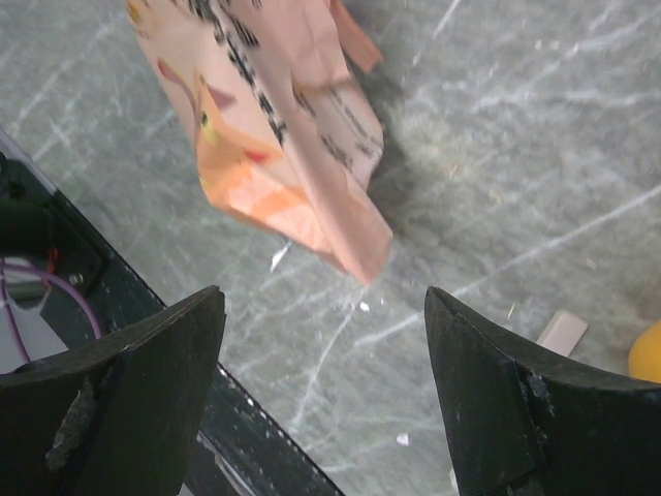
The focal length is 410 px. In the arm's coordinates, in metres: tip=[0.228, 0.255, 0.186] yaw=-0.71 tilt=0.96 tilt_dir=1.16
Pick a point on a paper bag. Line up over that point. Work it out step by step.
Paper bag: at (281, 124)
Going straight down, the gripper lands at: (421, 275)
Offset right in the picture: about -0.040 m
Offset up in the picture: about 0.079 m
Picture right, in the arm's axes = (cos(yaw), sin(yaw)) = (cos(-0.71), sin(-0.71)) = (0.758, -0.652)
Picture up, in the arm's axes = (-sin(yaw), cos(yaw)) = (0.652, 0.758)
Move = offset right * picture right + offset up * picture up = -0.040 * (0.758, -0.652) + 0.079 * (0.652, 0.758) = (0.021, 0.086) m
New position = tip + move = (0.228, 0.255) + (0.021, 0.086) = (0.249, 0.341) m
Distance to move = sqrt(0.021^2 + 0.086^2) = 0.089 m
Already lined up (within 0.02 m)? 0.089 >= 0.02, so no
